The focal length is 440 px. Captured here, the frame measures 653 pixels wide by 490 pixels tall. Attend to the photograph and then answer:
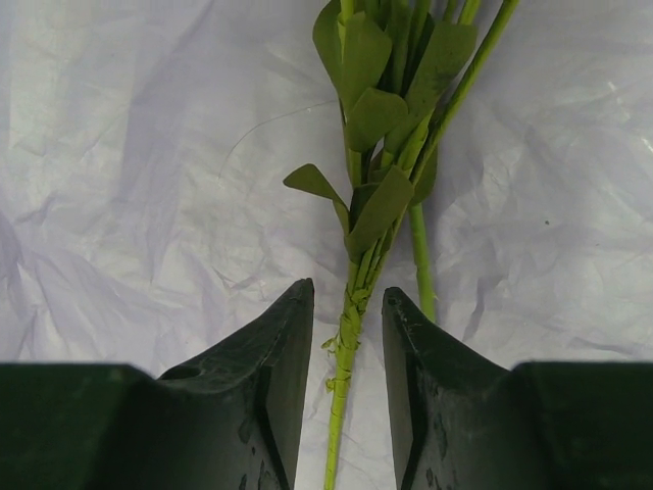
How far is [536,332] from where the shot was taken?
0.148 metres

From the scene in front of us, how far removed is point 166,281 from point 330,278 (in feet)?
0.238

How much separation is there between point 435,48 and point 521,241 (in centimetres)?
7.2

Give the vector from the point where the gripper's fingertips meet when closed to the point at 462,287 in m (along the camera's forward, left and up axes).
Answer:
(0.005, -0.042, 0.002)

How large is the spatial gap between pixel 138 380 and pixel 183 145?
148 millimetres

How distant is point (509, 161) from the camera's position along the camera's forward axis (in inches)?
5.47

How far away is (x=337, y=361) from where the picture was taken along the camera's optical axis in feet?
0.554

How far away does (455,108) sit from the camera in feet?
0.443

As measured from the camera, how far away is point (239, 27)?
0.156 m

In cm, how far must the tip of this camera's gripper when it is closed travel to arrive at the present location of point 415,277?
2.8

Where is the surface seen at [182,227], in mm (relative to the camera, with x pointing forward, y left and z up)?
(181, 57, 7)

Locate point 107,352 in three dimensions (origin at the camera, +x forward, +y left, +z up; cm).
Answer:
(22.0, 10.6, -5.2)

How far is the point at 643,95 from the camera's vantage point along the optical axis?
4.81 inches

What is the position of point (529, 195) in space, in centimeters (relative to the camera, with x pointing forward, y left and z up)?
(13.9, -6.6, 1.6)

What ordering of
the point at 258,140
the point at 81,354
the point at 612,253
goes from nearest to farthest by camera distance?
the point at 612,253 → the point at 258,140 → the point at 81,354

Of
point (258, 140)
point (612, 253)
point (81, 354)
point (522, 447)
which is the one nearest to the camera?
point (522, 447)

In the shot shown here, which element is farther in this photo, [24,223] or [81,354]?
[81,354]

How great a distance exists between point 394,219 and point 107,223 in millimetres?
124

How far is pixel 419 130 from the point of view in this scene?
12.1cm

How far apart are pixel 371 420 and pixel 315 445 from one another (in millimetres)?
31

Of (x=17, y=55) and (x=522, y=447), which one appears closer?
(x=522, y=447)

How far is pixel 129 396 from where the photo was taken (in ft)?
0.120

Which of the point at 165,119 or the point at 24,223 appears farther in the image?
the point at 24,223

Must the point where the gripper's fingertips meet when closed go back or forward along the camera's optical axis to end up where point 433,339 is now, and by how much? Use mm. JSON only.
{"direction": "back", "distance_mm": 54}

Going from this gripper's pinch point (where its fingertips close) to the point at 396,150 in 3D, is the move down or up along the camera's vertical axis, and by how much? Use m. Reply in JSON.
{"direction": "up", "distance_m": 0.044}

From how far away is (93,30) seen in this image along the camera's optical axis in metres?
0.170

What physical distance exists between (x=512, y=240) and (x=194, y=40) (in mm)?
133
